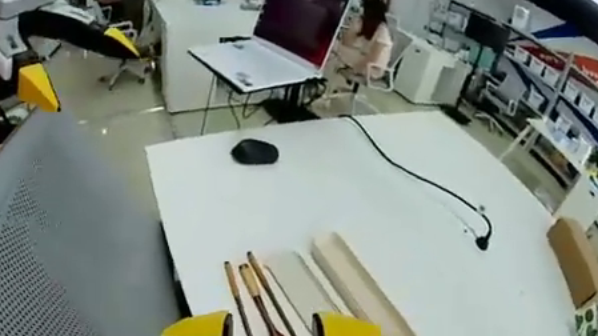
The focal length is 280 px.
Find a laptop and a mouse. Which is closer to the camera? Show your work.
Laptop: pixel (272, 38), depth: about 82.0 cm
Mouse: pixel (255, 152), depth: about 58.4 cm
Compare the depths: 58.4 < 82.0
Closer to the camera: mouse
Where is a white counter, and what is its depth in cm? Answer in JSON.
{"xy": [413, 236], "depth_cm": 49.7}
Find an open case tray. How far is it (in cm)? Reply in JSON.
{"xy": [296, 283], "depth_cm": 39.7}
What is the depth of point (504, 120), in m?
3.443
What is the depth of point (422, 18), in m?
4.686
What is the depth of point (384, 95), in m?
3.243
